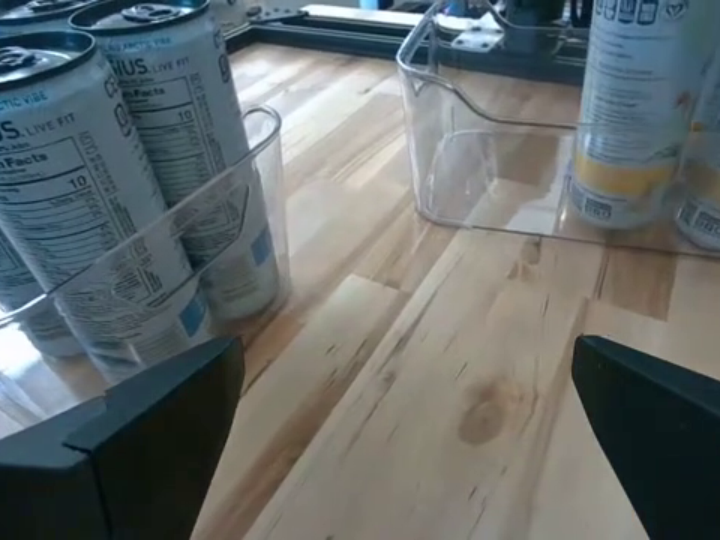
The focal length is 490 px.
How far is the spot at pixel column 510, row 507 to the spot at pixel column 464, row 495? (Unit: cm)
1.9 centimetres
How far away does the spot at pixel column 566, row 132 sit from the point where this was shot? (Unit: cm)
27.7 centimetres
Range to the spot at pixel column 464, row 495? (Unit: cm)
19.7 centimetres
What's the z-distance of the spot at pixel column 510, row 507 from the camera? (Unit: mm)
192 millimetres
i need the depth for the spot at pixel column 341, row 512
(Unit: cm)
19.6 centimetres
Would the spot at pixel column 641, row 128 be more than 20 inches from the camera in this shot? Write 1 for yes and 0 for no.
0
